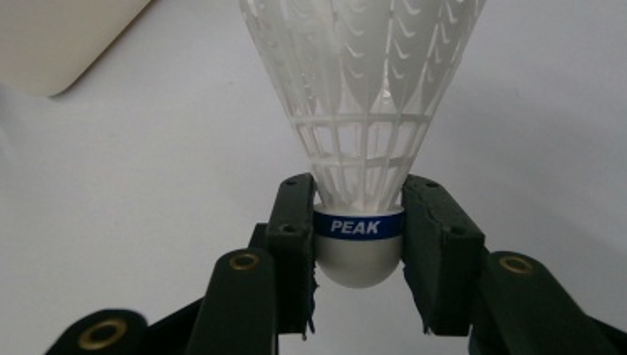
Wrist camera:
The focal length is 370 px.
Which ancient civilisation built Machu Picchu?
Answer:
The Inca built Machu Picchu in the fifteenth century.
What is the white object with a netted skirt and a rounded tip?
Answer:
It is a plastic badminton shuttlecock.
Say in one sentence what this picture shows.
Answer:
A dark two-fingered gripper is holding a white plastic shuttlecock by its base above a pale surface.
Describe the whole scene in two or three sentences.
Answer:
Two dark gripper jaws reach in from the bottom and pinch the base of a white shuttlecock, which has a blue band reading PEAK. The background is a plain, pale surface. Part of a cream-coloured object with a rounded corner shows at the top left.
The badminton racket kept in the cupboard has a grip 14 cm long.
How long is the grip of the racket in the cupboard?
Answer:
14 cm
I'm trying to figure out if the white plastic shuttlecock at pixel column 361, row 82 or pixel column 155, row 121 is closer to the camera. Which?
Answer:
The white plastic shuttlecock at pixel column 361, row 82.
